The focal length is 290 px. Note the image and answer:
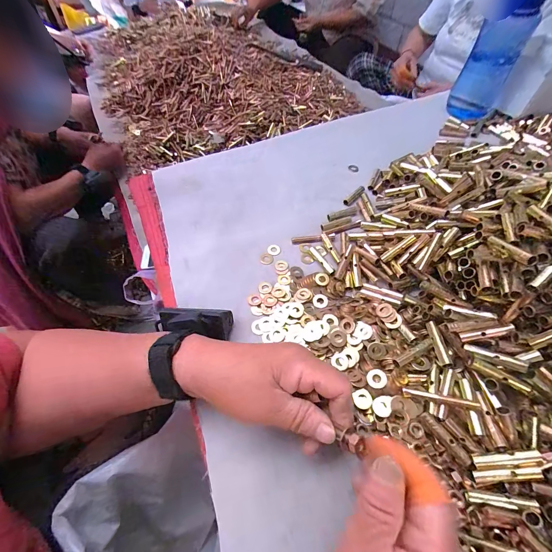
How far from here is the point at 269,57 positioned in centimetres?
109.5

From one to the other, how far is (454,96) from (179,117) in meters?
0.76

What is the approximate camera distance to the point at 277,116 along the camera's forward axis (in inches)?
31.05

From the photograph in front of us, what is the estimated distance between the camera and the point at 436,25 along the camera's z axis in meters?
1.05

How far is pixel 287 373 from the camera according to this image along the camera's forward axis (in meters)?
0.21

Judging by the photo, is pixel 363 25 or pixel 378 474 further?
pixel 363 25

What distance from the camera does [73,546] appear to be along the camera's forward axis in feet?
0.83

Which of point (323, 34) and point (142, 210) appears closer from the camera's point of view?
point (142, 210)

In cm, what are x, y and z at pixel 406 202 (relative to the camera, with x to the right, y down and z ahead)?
(17.0, -9.6, 37.7)

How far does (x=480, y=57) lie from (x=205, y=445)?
0.72m

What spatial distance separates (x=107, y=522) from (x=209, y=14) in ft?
5.50

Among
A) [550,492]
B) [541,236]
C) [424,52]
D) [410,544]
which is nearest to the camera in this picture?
[410,544]

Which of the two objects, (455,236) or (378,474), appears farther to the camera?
(455,236)

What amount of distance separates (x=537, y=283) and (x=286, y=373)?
21.4cm

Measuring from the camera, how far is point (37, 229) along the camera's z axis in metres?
0.62

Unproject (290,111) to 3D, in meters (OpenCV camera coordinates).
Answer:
(0.042, -0.477, 0.834)

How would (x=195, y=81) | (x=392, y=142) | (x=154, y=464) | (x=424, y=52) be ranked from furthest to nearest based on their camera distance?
(x=424, y=52) → (x=195, y=81) → (x=392, y=142) → (x=154, y=464)

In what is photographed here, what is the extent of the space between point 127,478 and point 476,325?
14.98 inches

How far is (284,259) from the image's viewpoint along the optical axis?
364 mm

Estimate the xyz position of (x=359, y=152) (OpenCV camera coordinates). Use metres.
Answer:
(0.139, -0.207, 0.483)

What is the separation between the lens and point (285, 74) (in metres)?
0.99

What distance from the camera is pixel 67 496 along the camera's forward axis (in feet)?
0.91

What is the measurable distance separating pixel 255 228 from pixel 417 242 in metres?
0.20
